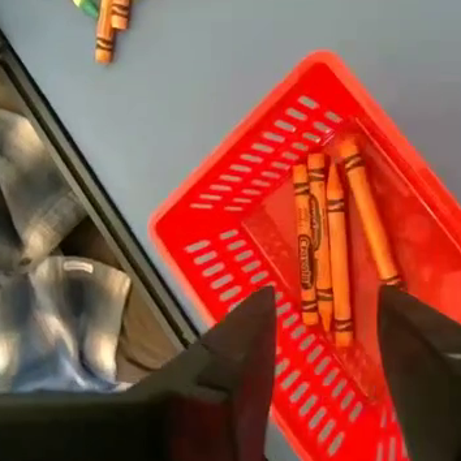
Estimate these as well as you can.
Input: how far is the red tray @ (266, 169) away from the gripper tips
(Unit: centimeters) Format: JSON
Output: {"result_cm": 9.8}
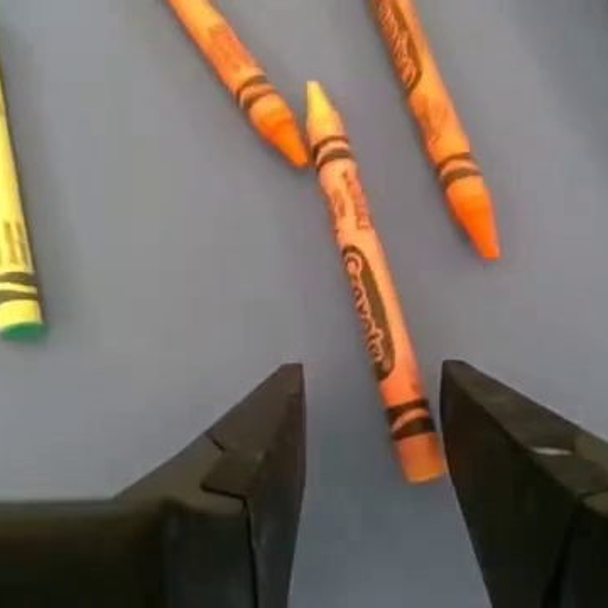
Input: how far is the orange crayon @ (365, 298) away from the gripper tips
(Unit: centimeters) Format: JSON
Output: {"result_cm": 2.0}
